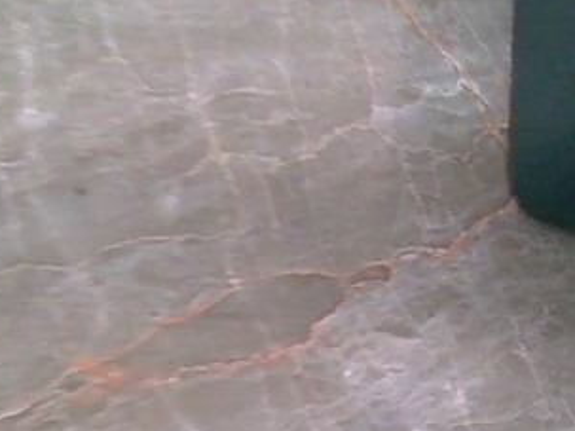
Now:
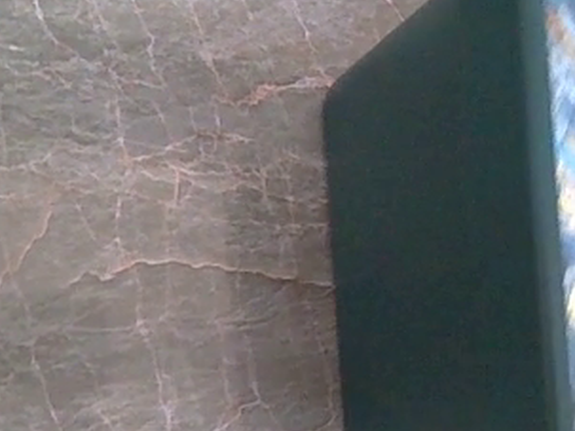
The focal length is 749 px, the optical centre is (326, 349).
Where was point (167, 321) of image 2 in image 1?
out of view
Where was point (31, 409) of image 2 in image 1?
out of view
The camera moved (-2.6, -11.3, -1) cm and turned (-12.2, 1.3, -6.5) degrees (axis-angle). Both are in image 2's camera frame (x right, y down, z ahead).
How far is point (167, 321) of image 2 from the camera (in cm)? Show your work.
In image 1: out of view, so can't triangulate
Estimated depth ≈ 14.8 cm
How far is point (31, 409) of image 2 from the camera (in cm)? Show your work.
In image 1: out of view, so can't triangulate
Estimated depth ≈ 13.9 cm
